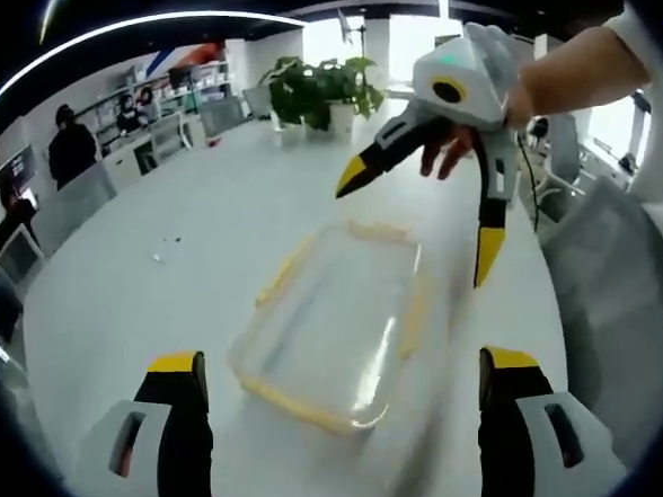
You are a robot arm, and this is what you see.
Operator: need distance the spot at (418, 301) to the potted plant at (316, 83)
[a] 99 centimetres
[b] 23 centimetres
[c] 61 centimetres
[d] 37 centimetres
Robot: [c]
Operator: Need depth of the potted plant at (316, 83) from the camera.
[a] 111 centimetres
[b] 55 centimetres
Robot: [b]
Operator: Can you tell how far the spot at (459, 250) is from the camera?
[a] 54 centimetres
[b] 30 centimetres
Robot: [b]
